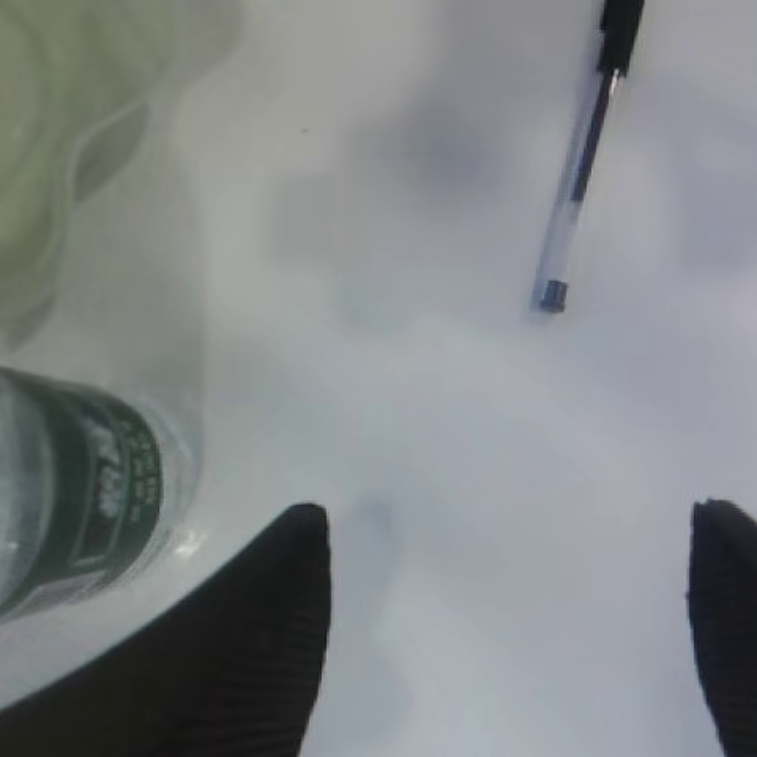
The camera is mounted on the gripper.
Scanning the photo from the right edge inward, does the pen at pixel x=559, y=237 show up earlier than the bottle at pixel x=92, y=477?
Yes.

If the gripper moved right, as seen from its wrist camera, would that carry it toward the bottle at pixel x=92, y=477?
No.

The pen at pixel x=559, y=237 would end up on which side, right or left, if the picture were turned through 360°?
Right.

